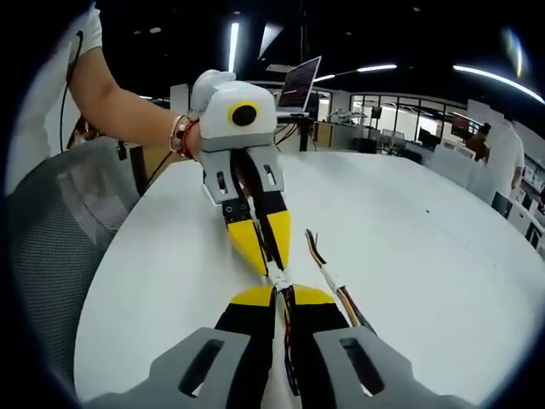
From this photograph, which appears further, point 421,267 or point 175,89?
point 175,89

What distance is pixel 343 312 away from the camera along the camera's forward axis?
13.3cm

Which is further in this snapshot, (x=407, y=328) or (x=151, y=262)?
(x=151, y=262)

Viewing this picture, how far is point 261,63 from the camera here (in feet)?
13.264

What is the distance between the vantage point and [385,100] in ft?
15.240

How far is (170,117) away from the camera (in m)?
0.207

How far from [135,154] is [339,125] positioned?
4.680 meters

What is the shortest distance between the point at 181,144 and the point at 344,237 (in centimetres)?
25.5

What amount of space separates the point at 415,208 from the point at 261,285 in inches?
13.93

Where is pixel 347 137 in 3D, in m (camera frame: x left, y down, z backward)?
(-1.970, -2.009, -4.604)

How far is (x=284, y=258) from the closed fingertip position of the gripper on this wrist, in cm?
2.2

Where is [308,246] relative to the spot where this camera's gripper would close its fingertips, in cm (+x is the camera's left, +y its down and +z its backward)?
(-2.5, -0.9, -8.3)

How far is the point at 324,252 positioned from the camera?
7.94 inches

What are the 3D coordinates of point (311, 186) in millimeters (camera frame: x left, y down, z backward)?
(-68, -46, -374)

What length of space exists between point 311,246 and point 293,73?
0.826 meters

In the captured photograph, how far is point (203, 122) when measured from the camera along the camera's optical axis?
5.69 inches

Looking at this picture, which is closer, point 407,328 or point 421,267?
point 407,328

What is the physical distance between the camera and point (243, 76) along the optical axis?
4830 mm

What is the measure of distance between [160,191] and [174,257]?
0.757 feet

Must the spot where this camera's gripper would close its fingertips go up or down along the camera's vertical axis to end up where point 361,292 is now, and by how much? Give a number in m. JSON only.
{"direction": "down", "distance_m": 0.028}

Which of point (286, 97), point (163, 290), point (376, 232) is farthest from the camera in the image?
point (286, 97)

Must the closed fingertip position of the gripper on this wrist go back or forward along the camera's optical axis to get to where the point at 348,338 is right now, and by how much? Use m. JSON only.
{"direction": "back", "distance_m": 0.080}

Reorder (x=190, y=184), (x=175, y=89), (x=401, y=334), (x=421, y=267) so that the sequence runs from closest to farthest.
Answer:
(x=401, y=334), (x=421, y=267), (x=190, y=184), (x=175, y=89)

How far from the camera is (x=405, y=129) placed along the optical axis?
428.0 cm

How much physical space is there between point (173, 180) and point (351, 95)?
7238 millimetres

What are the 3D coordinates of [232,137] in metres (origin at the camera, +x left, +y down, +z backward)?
(0.044, -0.067, -0.158)

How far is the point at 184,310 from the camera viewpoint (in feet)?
0.410
